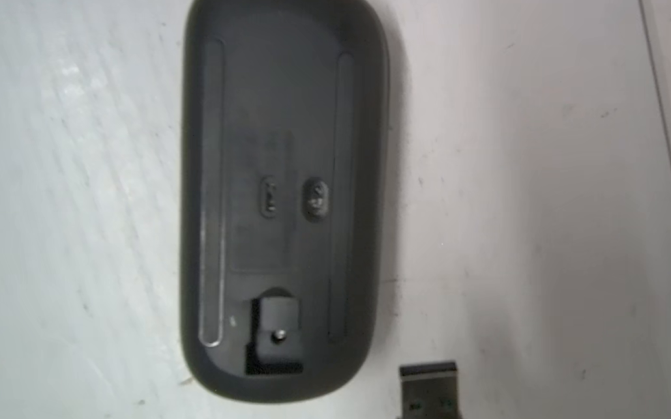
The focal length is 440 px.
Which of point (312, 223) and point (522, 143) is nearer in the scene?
point (312, 223)

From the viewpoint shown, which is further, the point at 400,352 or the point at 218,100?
the point at 400,352

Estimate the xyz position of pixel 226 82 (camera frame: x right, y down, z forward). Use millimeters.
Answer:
(-25, -30, 116)

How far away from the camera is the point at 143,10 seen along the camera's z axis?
0.14 meters

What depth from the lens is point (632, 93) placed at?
0.14m

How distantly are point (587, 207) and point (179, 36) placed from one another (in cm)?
14.3

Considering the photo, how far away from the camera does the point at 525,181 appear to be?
5.66 inches

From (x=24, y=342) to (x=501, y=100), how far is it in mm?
159

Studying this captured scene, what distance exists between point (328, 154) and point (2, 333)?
10.5 centimetres

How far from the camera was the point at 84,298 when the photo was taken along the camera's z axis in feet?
0.48

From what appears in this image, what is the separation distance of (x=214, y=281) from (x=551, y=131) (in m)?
0.12

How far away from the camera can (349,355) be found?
126mm

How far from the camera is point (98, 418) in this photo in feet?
0.49

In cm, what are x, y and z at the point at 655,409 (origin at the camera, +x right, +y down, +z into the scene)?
(12.8, 7.5, 15.5)

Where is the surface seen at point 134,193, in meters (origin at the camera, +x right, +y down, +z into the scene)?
(-0.056, -0.004, 0.142)

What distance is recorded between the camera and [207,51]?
0.381ft

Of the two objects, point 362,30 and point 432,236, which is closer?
point 362,30

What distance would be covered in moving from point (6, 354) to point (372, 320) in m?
0.10

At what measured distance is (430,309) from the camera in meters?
0.15

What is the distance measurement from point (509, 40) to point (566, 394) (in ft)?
0.40

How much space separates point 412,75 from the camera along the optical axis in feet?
0.46
